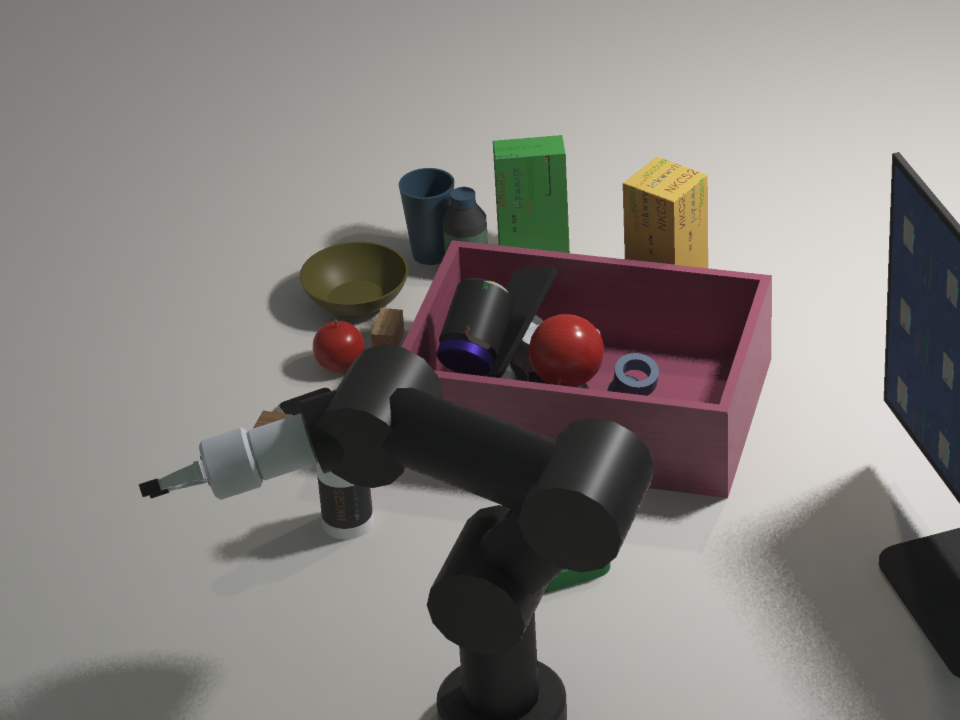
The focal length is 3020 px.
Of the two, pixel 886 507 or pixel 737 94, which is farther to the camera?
pixel 737 94

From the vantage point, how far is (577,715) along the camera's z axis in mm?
3062

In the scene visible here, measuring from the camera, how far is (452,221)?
3634 millimetres

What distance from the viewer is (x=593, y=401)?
10.806 ft

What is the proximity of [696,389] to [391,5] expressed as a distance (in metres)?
0.990

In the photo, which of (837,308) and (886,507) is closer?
(886,507)

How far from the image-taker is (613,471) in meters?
2.805

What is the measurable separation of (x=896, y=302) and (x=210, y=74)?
49.08 inches

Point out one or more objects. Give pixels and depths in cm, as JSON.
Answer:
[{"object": "jar", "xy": [474, 326], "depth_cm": 336.2}, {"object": "cup", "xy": [426, 211], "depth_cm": 365.8}]

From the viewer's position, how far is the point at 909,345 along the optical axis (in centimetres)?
320.7

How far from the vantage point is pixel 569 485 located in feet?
9.114

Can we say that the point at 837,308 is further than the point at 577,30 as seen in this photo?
No

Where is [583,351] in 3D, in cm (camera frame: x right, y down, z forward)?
(11.3, -0.9, 331.0)

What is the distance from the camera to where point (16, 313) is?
367.8cm

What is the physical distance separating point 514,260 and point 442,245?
199 mm

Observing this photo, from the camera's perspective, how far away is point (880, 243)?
12.145ft

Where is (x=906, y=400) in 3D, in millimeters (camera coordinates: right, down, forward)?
(459, 44, 3253)

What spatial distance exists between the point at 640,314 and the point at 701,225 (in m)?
0.125
